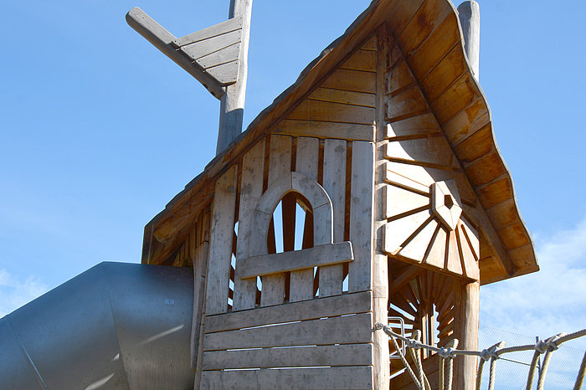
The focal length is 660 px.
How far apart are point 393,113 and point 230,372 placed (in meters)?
3.10

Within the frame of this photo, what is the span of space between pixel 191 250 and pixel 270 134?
1930mm

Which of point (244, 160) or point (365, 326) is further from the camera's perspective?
point (244, 160)

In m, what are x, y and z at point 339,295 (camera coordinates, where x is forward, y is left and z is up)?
(6.05, -0.42, -0.92)

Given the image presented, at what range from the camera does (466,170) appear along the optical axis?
7551 millimetres

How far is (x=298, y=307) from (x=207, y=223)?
5.58 feet

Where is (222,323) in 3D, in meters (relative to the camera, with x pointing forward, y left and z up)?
(6.53, 0.70, -1.26)

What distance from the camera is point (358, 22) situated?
21.1 ft

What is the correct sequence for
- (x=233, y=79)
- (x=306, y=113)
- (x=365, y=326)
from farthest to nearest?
(x=233, y=79), (x=306, y=113), (x=365, y=326)

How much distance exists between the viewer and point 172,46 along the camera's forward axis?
29.3 ft

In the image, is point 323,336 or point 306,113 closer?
point 323,336

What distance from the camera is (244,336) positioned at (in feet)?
20.8

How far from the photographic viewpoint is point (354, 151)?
6.69 m

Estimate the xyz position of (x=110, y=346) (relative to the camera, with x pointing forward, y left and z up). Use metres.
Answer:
(6.77, 1.86, -1.55)

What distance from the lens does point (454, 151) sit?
24.5 ft

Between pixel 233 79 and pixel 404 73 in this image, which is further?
pixel 233 79

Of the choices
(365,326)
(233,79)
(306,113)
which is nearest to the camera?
(365,326)

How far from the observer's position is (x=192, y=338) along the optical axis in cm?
686

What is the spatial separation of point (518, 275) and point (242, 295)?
3.73 m

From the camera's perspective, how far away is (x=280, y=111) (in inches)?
272

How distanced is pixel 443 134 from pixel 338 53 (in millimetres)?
1548

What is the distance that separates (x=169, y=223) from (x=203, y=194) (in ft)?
1.82

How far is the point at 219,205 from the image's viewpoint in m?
7.07
